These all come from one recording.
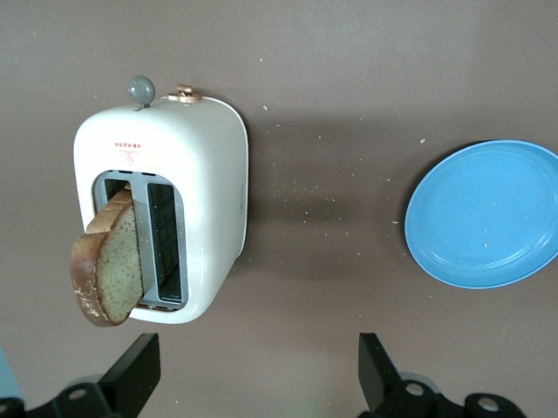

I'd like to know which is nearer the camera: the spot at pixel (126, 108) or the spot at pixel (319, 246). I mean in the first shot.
spot at pixel (126, 108)
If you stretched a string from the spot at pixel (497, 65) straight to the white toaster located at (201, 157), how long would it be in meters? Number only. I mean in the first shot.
0.334
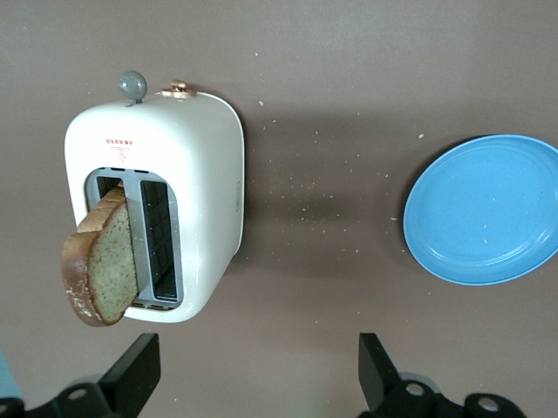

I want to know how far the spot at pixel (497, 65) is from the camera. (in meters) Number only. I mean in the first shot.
0.367
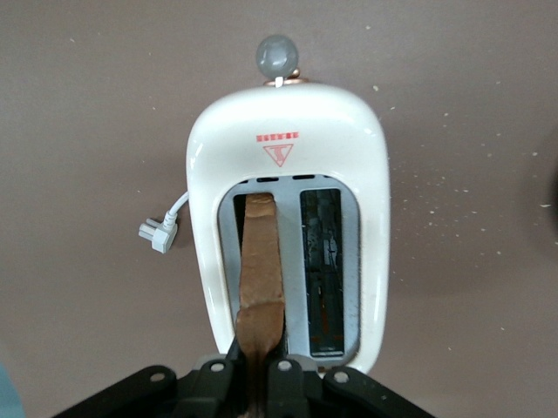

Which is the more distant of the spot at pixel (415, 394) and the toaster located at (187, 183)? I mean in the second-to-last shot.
toaster located at (187, 183)
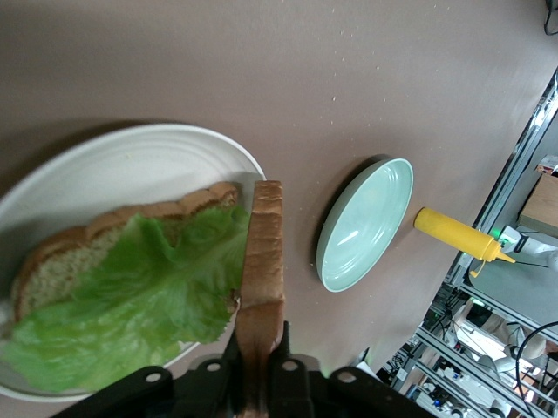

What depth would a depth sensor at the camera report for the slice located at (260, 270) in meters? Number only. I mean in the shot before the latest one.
0.162
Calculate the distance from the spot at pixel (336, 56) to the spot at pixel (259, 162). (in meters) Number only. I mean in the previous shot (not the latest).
0.186
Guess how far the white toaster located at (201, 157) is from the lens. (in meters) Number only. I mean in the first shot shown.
0.294
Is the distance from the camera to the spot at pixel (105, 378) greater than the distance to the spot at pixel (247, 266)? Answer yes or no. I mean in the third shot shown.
yes
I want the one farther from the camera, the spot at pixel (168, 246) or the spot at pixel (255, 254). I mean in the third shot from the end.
spot at pixel (255, 254)
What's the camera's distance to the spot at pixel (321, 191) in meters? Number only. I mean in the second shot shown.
0.443
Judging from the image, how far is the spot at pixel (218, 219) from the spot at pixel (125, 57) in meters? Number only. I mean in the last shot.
0.115
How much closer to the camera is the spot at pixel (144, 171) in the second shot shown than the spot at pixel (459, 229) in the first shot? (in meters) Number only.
0.146
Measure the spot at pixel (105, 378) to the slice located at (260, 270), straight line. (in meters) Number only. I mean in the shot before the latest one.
0.444
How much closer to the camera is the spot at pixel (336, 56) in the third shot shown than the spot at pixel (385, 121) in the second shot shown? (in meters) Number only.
0.077
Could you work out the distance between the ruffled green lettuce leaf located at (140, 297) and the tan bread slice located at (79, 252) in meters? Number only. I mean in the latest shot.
0.046
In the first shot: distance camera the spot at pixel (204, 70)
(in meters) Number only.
0.408
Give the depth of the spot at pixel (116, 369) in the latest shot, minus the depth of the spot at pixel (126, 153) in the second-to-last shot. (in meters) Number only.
-0.134
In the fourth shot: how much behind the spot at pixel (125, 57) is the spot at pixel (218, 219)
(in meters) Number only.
0.067
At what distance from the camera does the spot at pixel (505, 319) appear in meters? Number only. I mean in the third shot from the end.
0.484
